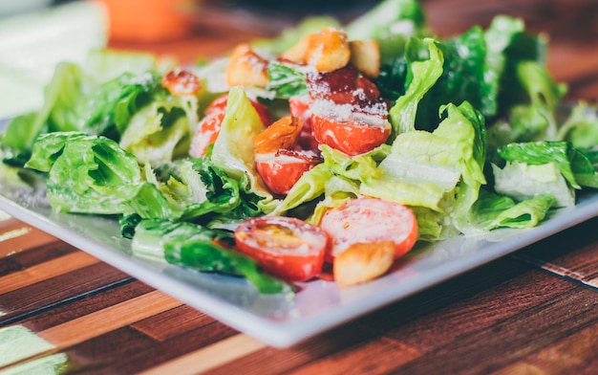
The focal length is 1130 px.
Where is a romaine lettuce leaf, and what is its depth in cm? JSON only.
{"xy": [200, 253], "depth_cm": 39.0}
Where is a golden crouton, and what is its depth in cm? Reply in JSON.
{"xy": [246, 68], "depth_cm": 49.8}
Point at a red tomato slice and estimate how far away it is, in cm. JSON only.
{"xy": [370, 225], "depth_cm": 41.5}
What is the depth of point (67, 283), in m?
0.436
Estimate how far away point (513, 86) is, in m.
0.580
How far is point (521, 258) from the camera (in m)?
0.441
